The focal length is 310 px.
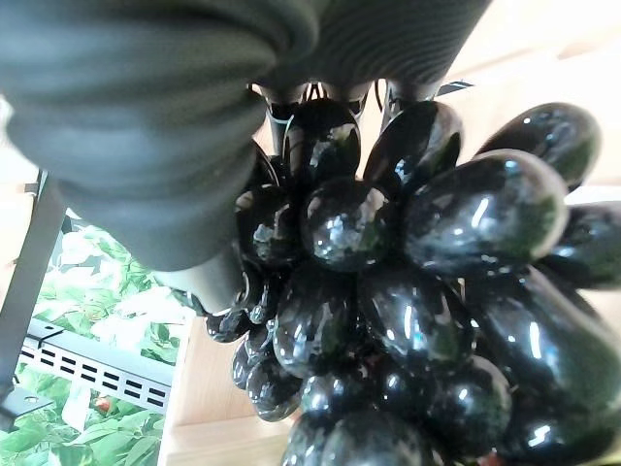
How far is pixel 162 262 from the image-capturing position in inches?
2.69

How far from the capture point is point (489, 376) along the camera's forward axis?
0.070 meters

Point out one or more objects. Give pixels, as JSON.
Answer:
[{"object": "glossy black grapes", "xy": [408, 292]}]

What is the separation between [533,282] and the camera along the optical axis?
0.067m

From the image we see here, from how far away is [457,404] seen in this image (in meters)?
0.071

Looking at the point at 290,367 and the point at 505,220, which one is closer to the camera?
the point at 505,220

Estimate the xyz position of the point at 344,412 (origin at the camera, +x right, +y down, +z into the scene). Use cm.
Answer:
(1.3, 4.3, 8.1)

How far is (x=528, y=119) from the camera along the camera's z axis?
0.076 m

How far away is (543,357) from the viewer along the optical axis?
0.201ft

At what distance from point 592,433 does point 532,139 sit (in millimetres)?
65

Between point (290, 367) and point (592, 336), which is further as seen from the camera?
point (290, 367)

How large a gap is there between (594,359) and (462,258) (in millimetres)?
31

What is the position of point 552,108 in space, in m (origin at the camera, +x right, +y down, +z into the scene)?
(0.062, -0.034, 0.074)

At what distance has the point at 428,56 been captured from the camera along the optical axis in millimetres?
73

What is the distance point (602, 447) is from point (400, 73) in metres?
0.095

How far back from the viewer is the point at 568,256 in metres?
0.067
